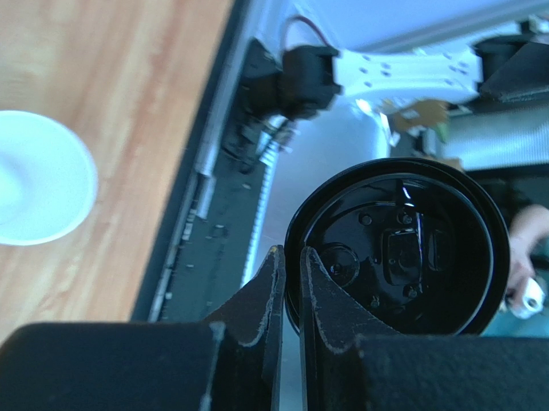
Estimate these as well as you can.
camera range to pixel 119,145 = 16 inches
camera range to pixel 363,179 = 6 inches
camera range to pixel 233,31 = 22 inches
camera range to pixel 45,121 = 10 inches
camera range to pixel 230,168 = 21 inches
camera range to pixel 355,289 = 6 inches
